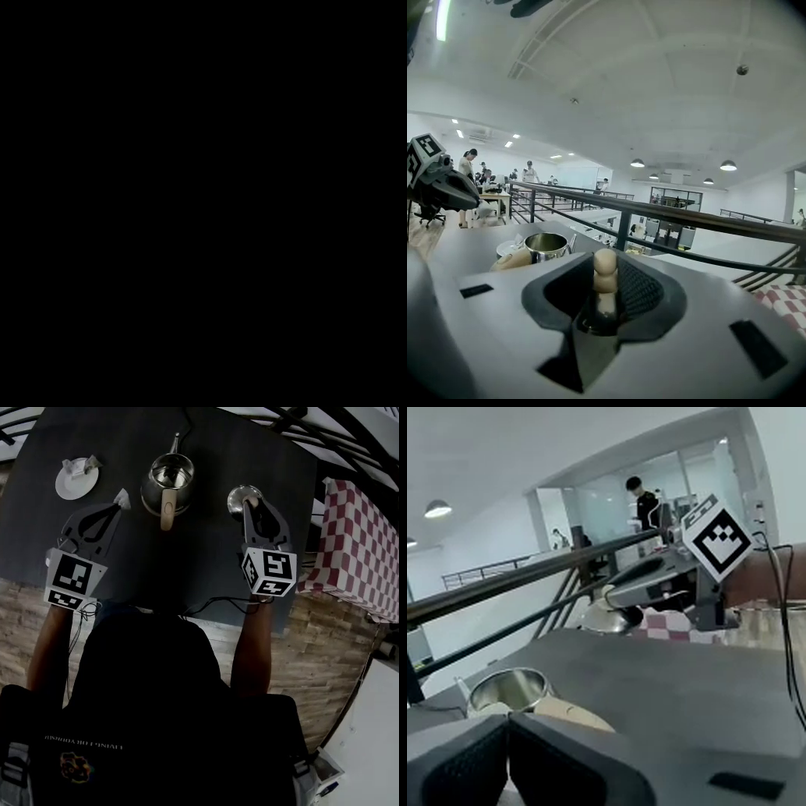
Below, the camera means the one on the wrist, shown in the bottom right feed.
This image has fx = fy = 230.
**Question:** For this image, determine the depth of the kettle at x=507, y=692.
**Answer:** The kettle at x=507, y=692 sits 0.28 m from the camera.

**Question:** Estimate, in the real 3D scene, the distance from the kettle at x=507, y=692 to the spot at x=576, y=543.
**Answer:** Between the kettle at x=507, y=692 and the spot at x=576, y=543, the distance is 3.55 m.

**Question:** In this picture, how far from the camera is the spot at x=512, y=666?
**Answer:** From the viewpoint of this photo, the spot at x=512, y=666 is 0.67 m away.

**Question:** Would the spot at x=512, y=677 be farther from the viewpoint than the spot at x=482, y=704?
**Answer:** Yes

